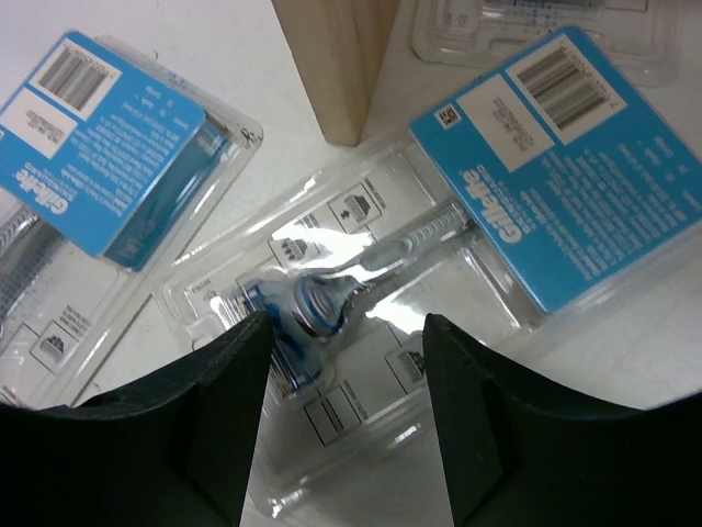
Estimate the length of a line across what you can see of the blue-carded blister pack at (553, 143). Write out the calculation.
Real size ≈ 7.7 cm
Endpoints: (499, 69), (637, 260)
Size in the image = sqrt((637 - 499)^2 + (260 - 69)^2) = 236 px
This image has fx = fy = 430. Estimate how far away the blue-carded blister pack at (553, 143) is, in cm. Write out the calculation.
Depth = focal length * real size / size in the image = 430 * 7.7 / 236 = 14.0 cm
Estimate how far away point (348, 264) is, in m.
0.16
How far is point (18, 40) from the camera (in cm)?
20.9
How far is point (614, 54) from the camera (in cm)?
16.8
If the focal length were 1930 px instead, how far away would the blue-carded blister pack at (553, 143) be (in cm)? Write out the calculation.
Depth = focal length * real size / size in the image = 1930 * 7.7 / 236 = 63.0 cm
